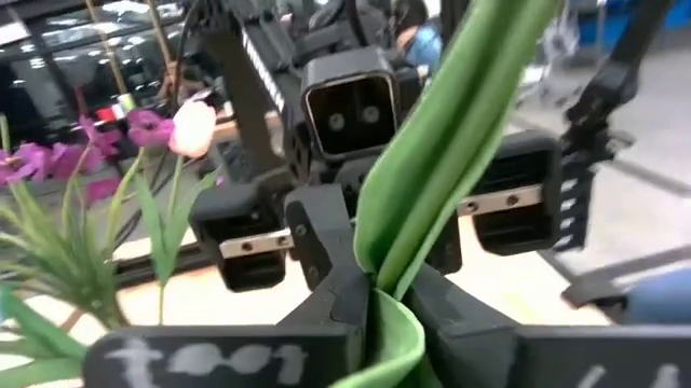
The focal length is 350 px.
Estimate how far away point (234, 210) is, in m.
0.178
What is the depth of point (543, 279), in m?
0.436
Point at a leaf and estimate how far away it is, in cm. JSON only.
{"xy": [164, 262], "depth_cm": 29.8}
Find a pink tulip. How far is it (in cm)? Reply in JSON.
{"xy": [195, 116], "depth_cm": 29.3}
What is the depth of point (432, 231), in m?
0.082
